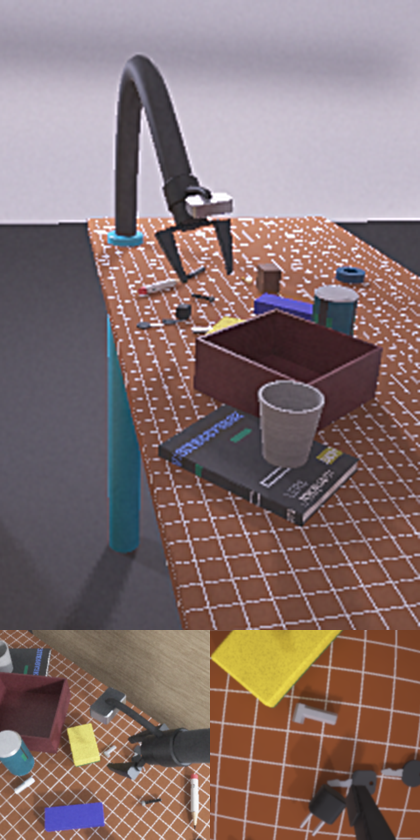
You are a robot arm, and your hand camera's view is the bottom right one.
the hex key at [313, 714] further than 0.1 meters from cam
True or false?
true
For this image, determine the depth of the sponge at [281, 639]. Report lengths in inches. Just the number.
6.8
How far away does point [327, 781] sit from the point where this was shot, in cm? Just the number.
20.7
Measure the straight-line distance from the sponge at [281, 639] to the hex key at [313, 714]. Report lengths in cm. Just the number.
6.5
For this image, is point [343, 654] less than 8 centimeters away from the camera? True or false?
false
